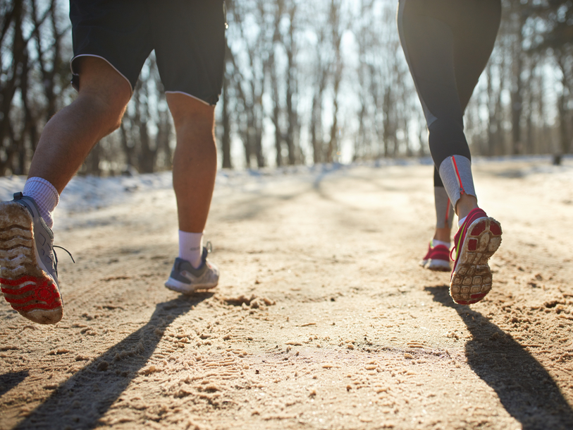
What's your best estimate of how long the red running shoe at pixel (x=473, y=257) is? In m, please.
Answer:
0.23
At what distance from the camera does the red running shoe at pixel (x=473, y=257) appear? In m, please.
Answer:
1.11
gripper aperture needed for the red running shoe at pixel (x=473, y=257)? In m, please.
Answer:
0.09
Do you know how wide the gray running shoe at pixel (x=193, y=275) is? In m, please.
Answer:
0.10
